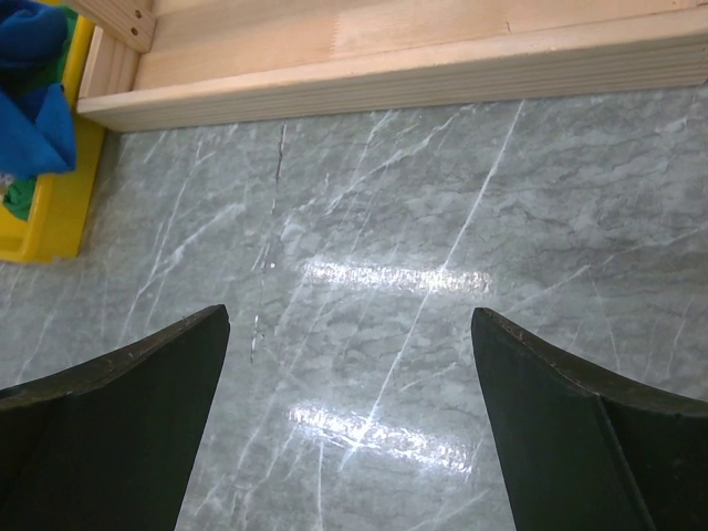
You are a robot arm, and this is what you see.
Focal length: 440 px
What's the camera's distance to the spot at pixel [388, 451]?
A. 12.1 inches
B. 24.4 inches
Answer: A
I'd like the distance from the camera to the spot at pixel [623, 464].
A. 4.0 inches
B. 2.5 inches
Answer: B
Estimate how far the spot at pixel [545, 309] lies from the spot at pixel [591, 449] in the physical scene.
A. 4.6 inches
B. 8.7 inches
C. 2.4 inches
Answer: B
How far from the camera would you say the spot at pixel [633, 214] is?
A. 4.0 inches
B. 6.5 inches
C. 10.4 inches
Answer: C
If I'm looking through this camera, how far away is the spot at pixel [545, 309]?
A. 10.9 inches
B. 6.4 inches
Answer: A
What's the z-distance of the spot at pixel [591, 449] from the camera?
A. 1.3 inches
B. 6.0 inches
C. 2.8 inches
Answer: C
